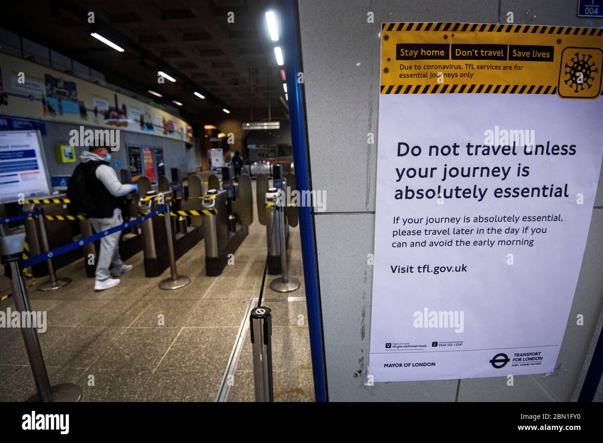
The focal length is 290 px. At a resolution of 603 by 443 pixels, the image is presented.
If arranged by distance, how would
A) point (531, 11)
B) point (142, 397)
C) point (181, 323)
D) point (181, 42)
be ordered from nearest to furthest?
point (531, 11) → point (142, 397) → point (181, 323) → point (181, 42)

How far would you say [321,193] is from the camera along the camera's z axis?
3.95 ft

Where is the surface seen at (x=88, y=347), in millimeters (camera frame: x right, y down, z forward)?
(-1845, 1093, 2510)

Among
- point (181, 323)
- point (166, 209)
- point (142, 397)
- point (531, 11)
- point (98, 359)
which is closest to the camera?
point (531, 11)

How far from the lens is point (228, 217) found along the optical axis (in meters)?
5.13

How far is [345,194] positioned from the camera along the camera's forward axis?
1.21 metres

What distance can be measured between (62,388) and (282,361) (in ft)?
5.12

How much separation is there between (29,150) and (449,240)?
719 cm

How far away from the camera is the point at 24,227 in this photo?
4.00 meters

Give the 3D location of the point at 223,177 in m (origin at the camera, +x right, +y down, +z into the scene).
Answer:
(-1.52, -0.87, 5.67)

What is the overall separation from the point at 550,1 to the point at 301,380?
2.40m

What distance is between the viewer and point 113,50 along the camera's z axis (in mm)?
8510

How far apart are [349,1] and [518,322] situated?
5.04 feet

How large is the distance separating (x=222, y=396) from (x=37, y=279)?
3.69 metres

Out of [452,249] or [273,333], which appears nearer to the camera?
[452,249]

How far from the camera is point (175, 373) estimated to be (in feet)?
7.12

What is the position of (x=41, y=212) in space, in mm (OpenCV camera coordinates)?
(-3444, -114, 3842)

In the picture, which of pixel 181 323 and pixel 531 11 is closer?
pixel 531 11

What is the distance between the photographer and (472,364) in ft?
4.49

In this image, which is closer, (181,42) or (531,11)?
(531,11)

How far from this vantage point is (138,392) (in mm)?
2005

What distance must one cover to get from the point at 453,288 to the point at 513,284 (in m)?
0.27

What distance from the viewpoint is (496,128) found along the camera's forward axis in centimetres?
115
